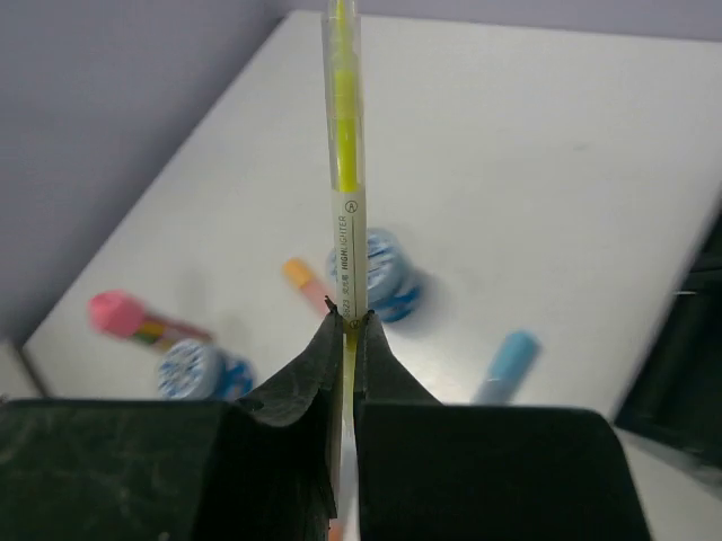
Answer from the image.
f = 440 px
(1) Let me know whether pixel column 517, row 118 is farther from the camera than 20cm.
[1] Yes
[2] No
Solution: 1
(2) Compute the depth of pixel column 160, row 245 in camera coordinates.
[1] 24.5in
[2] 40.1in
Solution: 1
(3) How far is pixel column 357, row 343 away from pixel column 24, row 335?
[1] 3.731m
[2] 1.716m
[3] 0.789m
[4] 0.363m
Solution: 3
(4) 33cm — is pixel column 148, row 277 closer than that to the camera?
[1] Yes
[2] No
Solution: 2
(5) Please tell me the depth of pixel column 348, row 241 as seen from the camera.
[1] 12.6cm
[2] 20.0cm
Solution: 1
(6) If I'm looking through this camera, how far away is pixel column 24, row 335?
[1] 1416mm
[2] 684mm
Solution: 2
